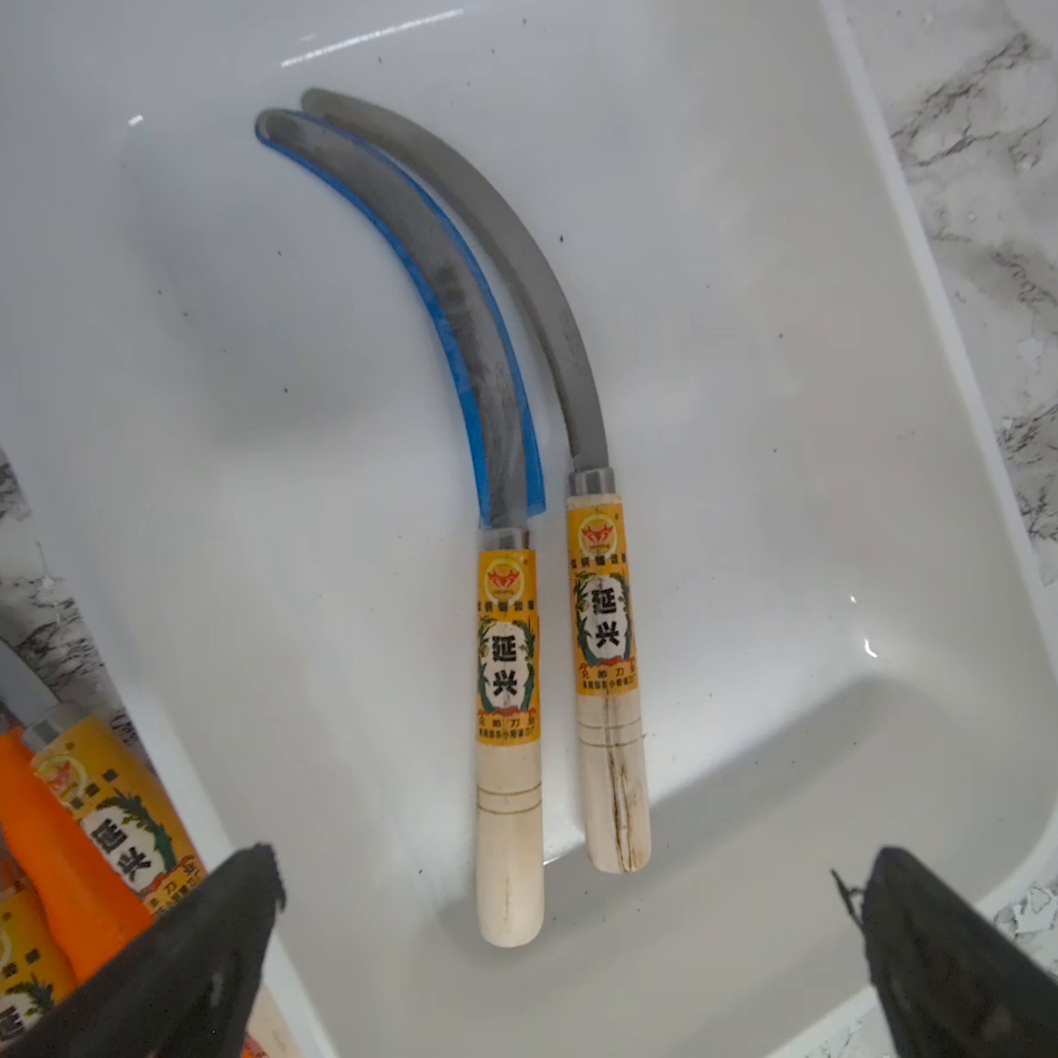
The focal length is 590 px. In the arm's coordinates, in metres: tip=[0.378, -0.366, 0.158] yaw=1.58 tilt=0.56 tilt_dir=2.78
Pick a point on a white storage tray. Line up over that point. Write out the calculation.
White storage tray: at (251, 368)
Where the gripper would land: (487, 716)
Offset right in the image ~ -0.080 m
Offset up in the image ~ 0.112 m
Image right, in the arm's axes = (cos(yaw), sin(yaw)) = (cos(1.58), sin(1.58)) = (-0.009, 1.000)
Image up, in the arm's axes = (-sin(yaw), cos(yaw)) = (-1.000, -0.009)
Move = offset right * image right + offset up * image up = -0.080 * (-0.009, 1.000) + 0.112 * (-1.000, -0.009) = (-0.111, -0.081) m
New position = tip + move = (0.378, -0.366) + (-0.111, -0.081) = (0.267, -0.447) m
Distance to move = sqrt((-0.111)**2 + (-0.081)**2) = 0.137 m
Already lined up (within 0.02 m)? 0.137 >= 0.02, so no
